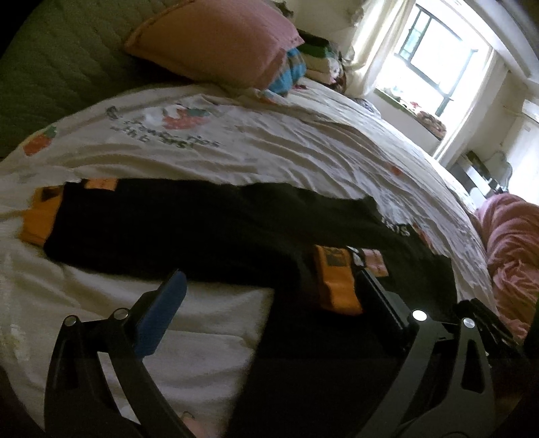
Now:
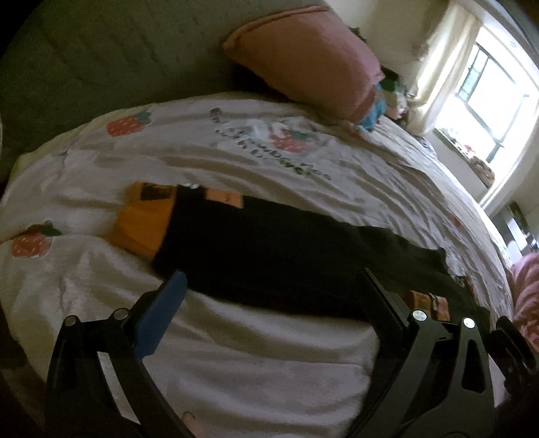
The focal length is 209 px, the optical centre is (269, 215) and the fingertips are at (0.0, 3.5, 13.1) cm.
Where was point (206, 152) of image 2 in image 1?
[97, 149]
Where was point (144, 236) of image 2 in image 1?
[41, 229]
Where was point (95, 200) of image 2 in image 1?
[14, 211]
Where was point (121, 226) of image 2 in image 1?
[26, 226]
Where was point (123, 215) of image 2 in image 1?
[28, 217]
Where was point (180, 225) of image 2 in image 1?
[63, 215]
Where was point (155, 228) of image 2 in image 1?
[48, 221]
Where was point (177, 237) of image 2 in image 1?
[60, 224]
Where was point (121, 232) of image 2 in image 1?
[26, 230]
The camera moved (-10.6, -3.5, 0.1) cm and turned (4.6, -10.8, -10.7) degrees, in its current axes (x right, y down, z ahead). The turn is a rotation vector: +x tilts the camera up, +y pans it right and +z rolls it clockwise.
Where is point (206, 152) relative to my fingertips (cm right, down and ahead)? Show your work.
Match in image 1: (97, 149)
Lens distortion: too large to triangulate
Estimated depth ≈ 27.6 cm
Right of the camera ≈ -8.8 cm
Down from the camera ≈ -8.8 cm
From the fingertips = (right, down, depth) − fingertips = (-8.8, -8.8, 27.6) − (0.0, 3.5, 13.1) = (-8.8, -12.3, 14.5) cm
If I closed now, would that point be between the fingertips? no
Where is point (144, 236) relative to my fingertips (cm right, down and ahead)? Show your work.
Match in image 1: (41, 229)
Lens distortion: too large to triangulate
Estimated depth ≈ 15.5 cm
Right of the camera ≈ -10.7 cm
Down from the camera ≈ 1.8 cm
From the fingertips = (right, down, depth) − fingertips = (-10.7, 1.8, 15.5) − (0.0, 3.5, 13.1) = (-10.7, -1.7, 2.4) cm
If I closed now, would that point be between the fingertips? no
